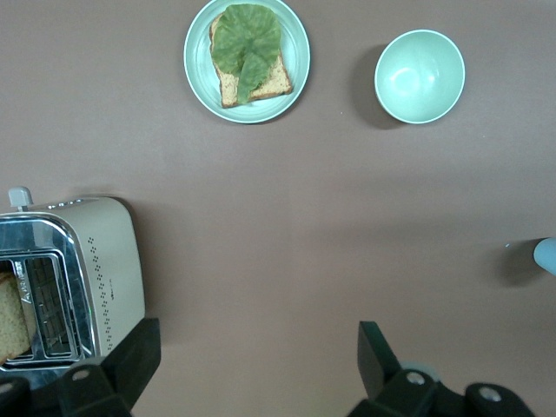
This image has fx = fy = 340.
I'm trying to figure out the layout here. Is the green bowl at 420,74 on the left or the right of the blue cup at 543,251 in the photo? left
Can you tell me if the green bowl at 420,74 is too wide for a gripper that opens to 0.2 metres? no
On screen, must the blue cup move down or up to reach the green bowl at 420,74? up
